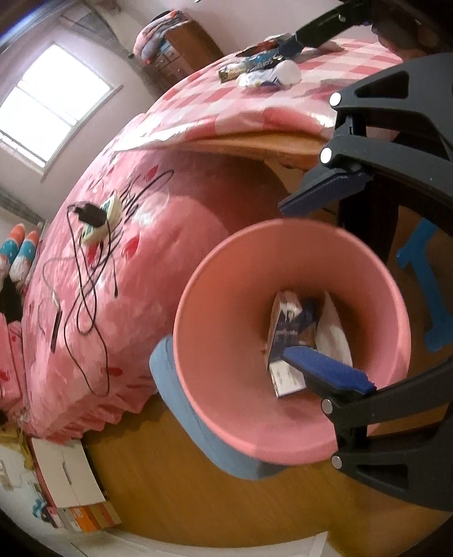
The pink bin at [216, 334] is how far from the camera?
Close to 250 millimetres.
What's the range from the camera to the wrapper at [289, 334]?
Its depth is about 295 millimetres.
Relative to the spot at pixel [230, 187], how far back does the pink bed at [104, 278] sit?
About 80 millimetres further away.
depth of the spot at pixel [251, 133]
It's roughly 163 millimetres from the lens.
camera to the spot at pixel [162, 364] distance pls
Looks like 253 millimetres.
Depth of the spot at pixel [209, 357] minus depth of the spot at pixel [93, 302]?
Something like -155 millimetres.
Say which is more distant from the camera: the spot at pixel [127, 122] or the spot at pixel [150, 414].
The spot at pixel [127, 122], it's more distant.
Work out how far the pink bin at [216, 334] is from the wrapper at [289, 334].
Roughly 113 millimetres in a straight line.
